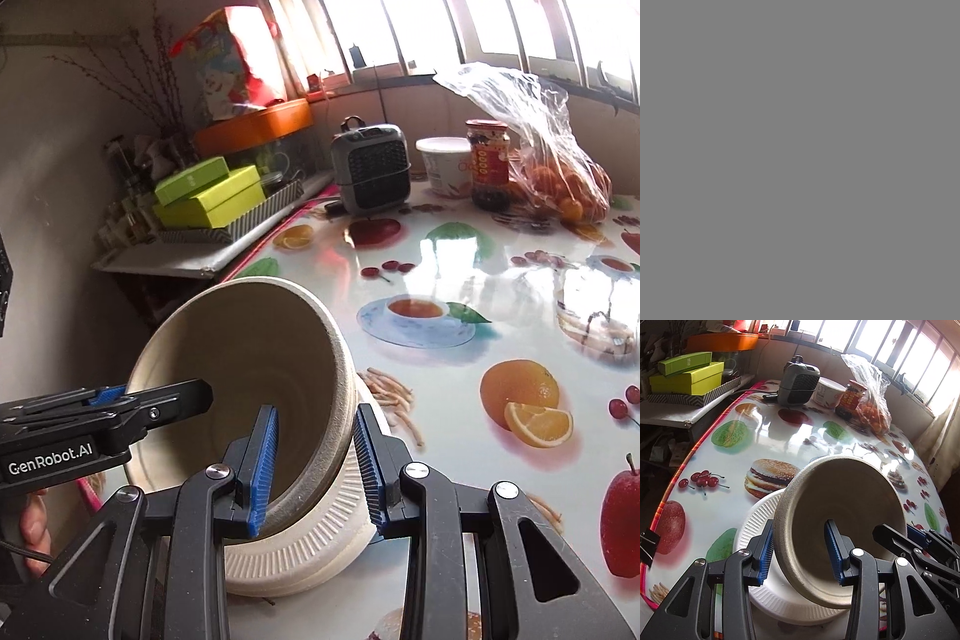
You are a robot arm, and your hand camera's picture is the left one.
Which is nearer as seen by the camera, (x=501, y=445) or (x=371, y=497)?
(x=371, y=497)

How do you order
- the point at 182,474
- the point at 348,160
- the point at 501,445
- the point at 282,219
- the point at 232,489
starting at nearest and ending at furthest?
1. the point at 232,489
2. the point at 182,474
3. the point at 501,445
4. the point at 348,160
5. the point at 282,219

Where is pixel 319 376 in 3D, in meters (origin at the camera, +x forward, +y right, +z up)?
(0.137, 0.000, -0.026)

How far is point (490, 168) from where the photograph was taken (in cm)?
33.9

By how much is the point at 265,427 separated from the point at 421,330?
0.608ft

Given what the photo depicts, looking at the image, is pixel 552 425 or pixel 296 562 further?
pixel 552 425

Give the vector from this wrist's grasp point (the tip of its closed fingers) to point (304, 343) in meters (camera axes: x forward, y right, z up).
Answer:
(0.018, -0.005, 0.031)

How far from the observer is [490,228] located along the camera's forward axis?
0.340 metres

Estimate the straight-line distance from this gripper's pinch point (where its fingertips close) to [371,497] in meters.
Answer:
0.056

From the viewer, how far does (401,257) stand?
337 millimetres

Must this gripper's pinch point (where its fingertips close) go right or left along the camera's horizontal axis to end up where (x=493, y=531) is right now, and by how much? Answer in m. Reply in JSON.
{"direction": "right", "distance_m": 0.048}

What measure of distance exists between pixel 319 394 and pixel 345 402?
0.037 m

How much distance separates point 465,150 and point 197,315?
437 millimetres

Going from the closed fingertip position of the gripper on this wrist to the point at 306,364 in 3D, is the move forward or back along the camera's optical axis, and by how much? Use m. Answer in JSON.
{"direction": "forward", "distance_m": 0.020}

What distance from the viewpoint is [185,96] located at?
655mm

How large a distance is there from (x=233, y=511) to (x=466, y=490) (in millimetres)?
65

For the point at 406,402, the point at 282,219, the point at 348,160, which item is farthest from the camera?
the point at 282,219

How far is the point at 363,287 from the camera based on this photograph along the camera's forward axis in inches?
12.42

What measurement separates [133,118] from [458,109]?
106.8 cm

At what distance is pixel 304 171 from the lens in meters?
0.706

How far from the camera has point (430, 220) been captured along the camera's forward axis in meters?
0.390

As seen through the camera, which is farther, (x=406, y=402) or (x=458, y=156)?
(x=458, y=156)

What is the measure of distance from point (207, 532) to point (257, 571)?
95mm

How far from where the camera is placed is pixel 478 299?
0.844ft

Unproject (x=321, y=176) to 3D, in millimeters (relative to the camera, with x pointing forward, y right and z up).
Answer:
(712, 6, 367)

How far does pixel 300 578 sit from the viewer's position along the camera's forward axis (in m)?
0.107

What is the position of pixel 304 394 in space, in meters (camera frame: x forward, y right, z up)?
(0.150, -0.008, -0.038)
